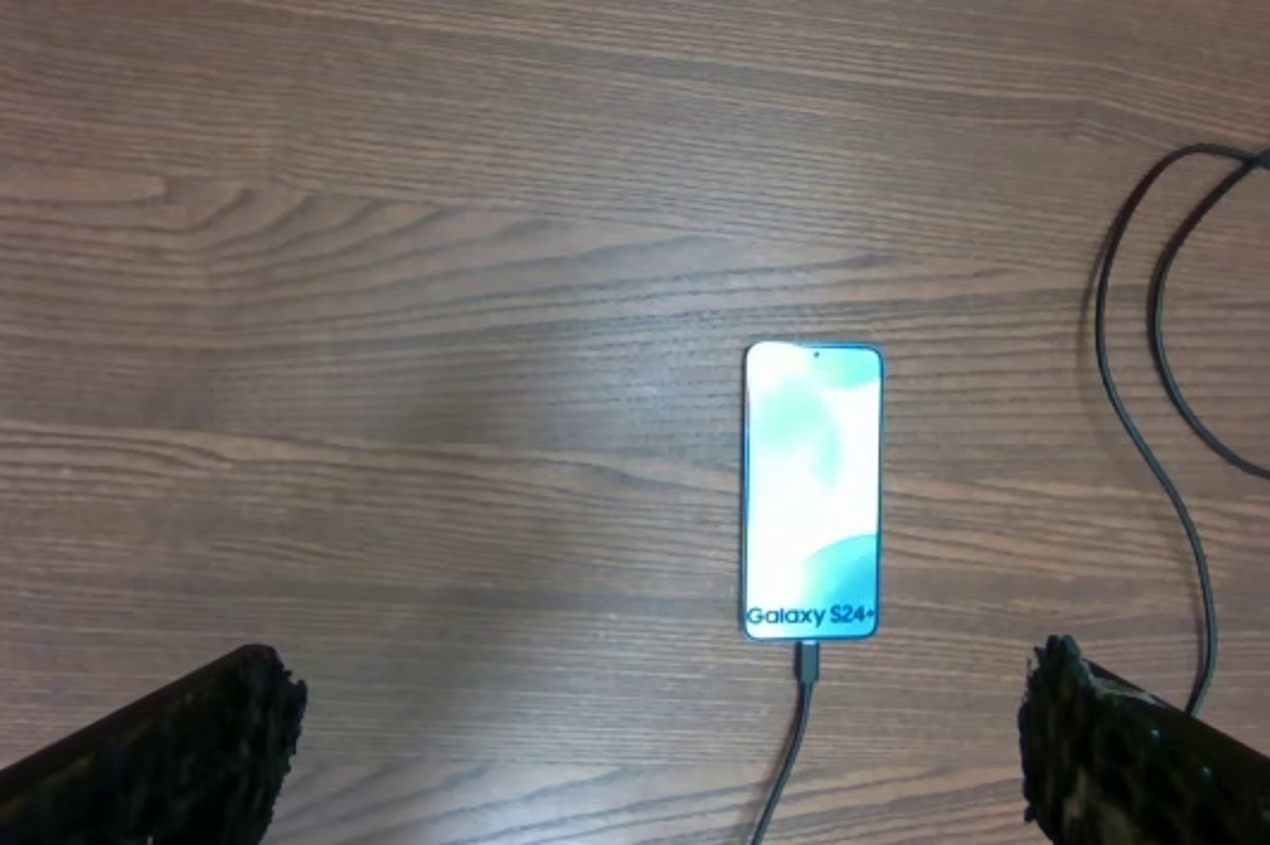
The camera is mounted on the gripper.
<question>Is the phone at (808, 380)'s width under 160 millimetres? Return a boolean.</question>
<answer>true</answer>
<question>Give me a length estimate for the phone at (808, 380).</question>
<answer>157 millimetres</answer>
